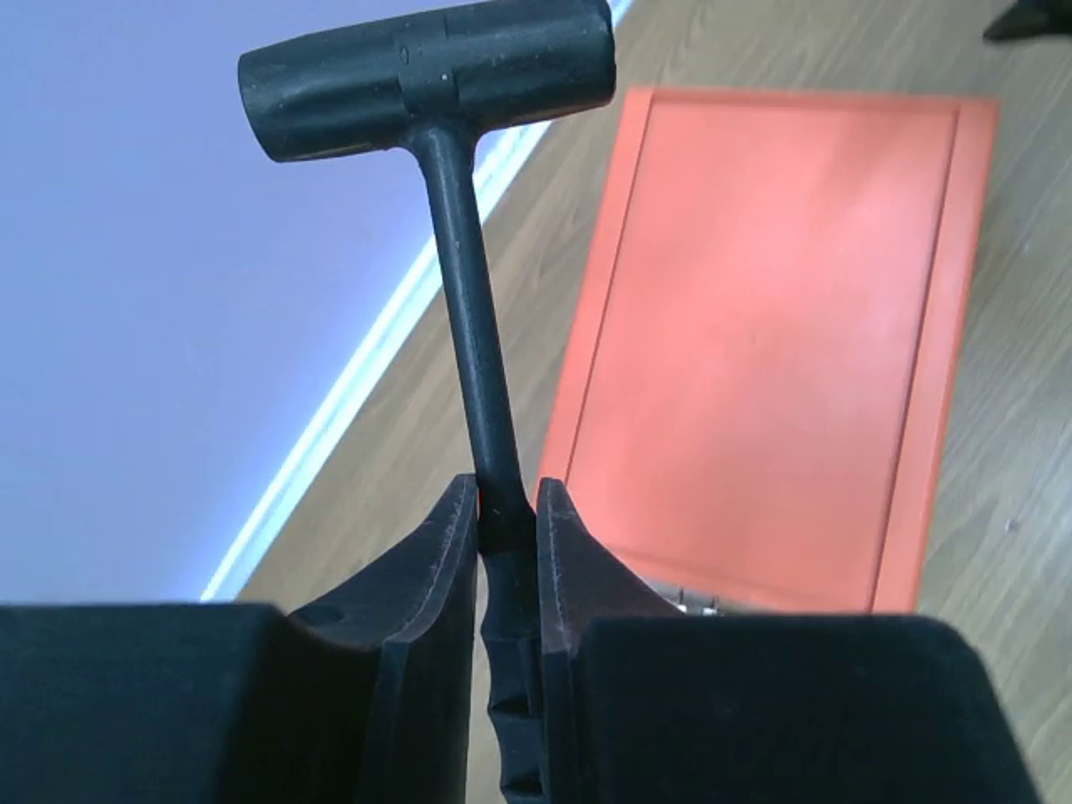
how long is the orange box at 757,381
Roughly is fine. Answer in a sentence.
The estimate for the length of the orange box at 757,381 is 23 cm.
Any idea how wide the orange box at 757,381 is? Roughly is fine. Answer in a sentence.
In reality, the orange box at 757,381 is 16 cm wide.
